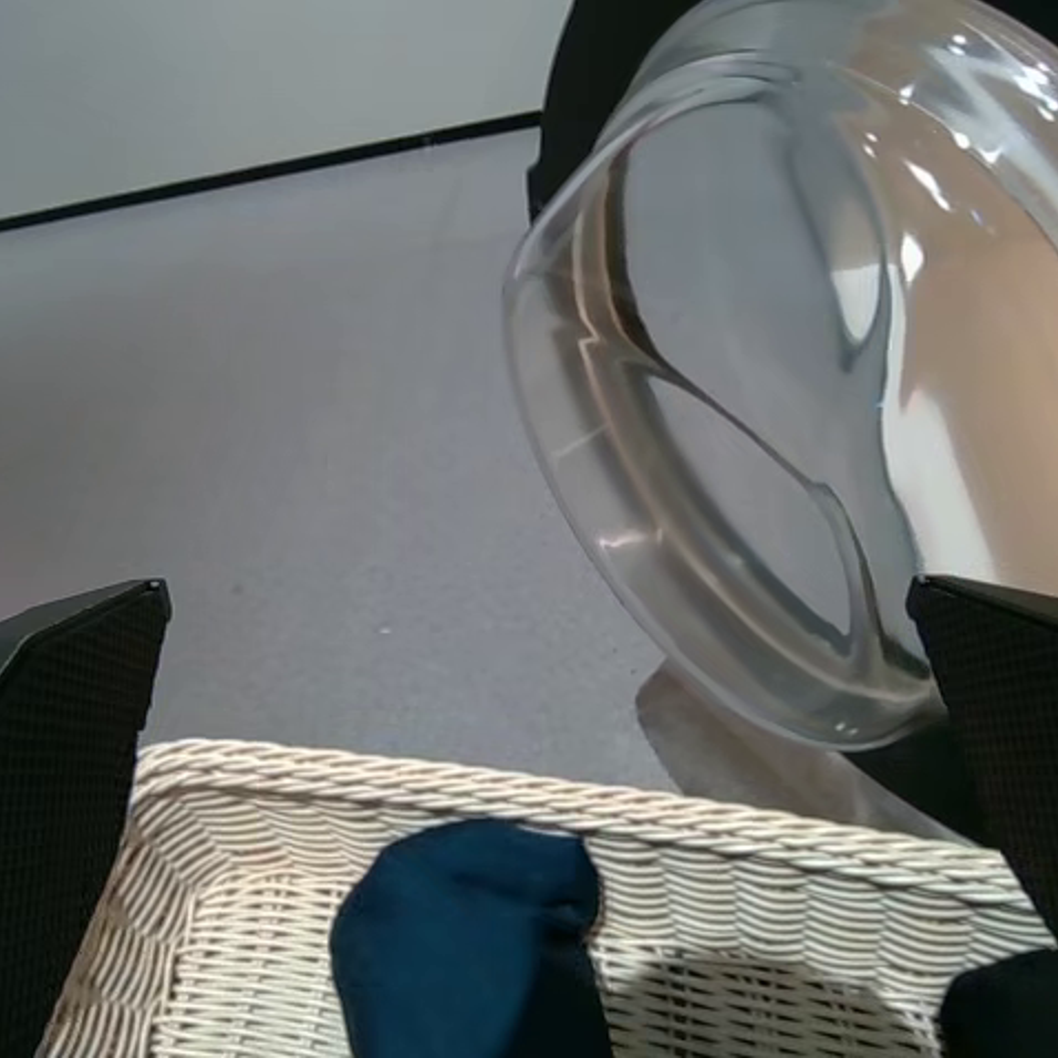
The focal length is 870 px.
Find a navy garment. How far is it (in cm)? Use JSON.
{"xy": [461, 959], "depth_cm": 27.5}
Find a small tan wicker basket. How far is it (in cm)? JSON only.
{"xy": [762, 935], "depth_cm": 30.2}
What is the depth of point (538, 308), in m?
0.39
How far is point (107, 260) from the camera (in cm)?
184.2
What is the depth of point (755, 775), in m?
0.68
